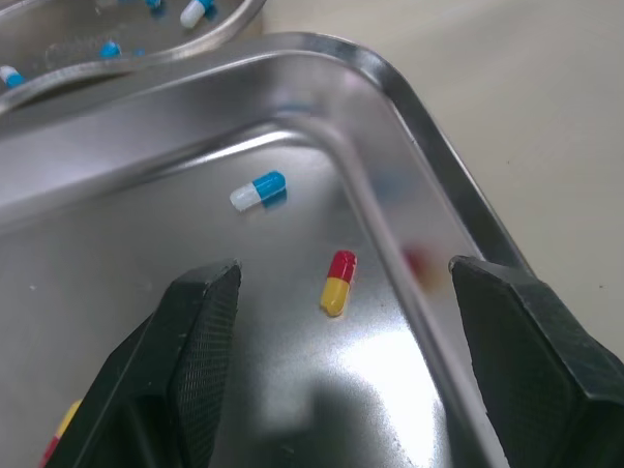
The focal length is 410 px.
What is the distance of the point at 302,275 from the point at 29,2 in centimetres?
21.2

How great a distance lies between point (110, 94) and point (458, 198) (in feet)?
0.407

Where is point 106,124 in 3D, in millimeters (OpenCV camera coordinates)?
(-74, -39, 146)

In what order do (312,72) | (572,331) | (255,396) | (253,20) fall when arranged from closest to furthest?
(572,331)
(255,396)
(312,72)
(253,20)

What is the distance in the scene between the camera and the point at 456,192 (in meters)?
0.111

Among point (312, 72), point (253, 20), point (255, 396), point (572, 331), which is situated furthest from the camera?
point (253, 20)

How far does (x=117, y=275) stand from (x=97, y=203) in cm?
3.3

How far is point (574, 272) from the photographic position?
116 millimetres

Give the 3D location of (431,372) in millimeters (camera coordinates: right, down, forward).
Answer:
(32, 37, 108)

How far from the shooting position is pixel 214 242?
0.136 meters

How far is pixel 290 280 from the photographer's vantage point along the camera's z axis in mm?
126

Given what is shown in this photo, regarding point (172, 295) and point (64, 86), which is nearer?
point (172, 295)

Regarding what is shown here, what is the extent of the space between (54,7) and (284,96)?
0.153 meters

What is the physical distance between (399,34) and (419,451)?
6.15 inches

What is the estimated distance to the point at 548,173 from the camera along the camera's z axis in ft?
0.435

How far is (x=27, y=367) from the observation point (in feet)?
0.397

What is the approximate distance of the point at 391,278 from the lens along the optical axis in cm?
12.1

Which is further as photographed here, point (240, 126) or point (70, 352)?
point (240, 126)

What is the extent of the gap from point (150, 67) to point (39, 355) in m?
0.104

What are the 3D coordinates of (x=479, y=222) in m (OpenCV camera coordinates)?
(0.044, -0.003, 0.106)

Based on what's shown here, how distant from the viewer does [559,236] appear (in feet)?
0.399

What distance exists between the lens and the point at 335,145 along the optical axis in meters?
0.144

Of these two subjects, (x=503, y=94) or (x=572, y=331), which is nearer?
(x=572, y=331)
